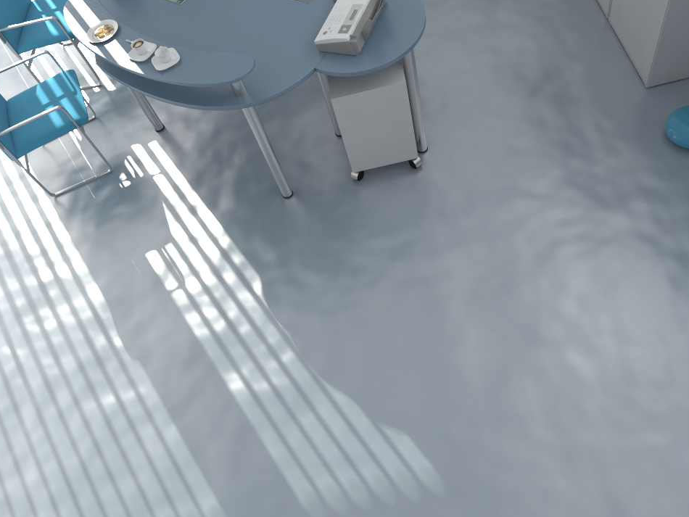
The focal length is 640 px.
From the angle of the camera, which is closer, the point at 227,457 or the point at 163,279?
the point at 227,457

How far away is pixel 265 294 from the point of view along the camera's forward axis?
3.19m

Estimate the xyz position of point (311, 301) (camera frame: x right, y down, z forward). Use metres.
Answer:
(-0.16, 0.21, 3.12)

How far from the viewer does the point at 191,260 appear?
339cm

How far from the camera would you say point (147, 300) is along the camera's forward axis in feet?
10.9

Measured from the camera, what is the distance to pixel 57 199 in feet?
12.6

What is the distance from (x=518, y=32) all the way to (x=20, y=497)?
3556mm

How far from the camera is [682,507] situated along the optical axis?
2344 mm

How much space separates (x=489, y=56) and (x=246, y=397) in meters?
2.35

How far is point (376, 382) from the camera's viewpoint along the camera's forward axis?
283cm

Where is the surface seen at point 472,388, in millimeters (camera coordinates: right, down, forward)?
(546, 554, 2733)

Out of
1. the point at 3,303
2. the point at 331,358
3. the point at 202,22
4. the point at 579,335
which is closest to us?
the point at 579,335

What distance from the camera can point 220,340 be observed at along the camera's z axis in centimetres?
311

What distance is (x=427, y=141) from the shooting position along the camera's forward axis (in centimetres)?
349

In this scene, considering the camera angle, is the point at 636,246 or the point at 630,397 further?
the point at 636,246

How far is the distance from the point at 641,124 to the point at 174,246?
251 centimetres

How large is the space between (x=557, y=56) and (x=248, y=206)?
1.92 m

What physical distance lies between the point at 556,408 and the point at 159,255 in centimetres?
213

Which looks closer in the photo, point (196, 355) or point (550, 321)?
point (550, 321)

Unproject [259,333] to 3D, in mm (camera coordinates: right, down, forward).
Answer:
(-408, 358, 3084)

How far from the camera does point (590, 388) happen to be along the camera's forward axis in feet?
8.64

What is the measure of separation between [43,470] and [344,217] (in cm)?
186

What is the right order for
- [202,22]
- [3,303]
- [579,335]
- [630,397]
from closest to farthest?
[630,397], [579,335], [202,22], [3,303]
